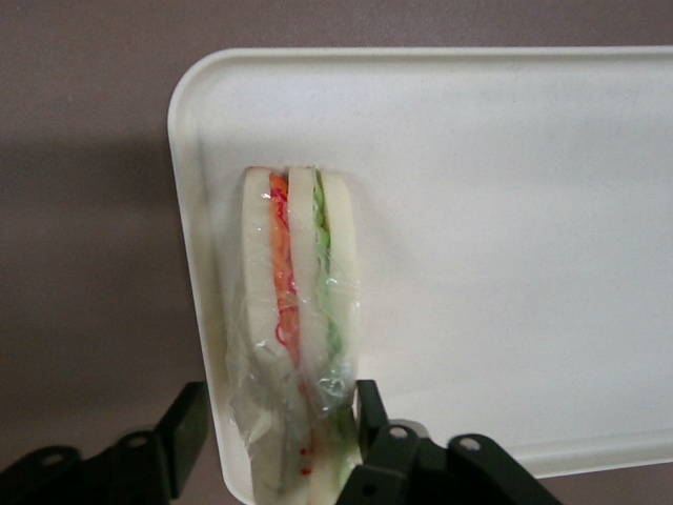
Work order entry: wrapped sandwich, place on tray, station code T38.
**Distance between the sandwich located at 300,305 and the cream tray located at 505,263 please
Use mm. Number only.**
139

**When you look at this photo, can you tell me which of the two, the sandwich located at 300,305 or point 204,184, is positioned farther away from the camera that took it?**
point 204,184

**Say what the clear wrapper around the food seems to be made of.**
Thin clear plastic

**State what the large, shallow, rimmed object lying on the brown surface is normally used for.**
It is used for holding, carrying or serving items.

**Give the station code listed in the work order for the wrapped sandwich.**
T38

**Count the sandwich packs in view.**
One

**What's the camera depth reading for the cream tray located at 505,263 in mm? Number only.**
236

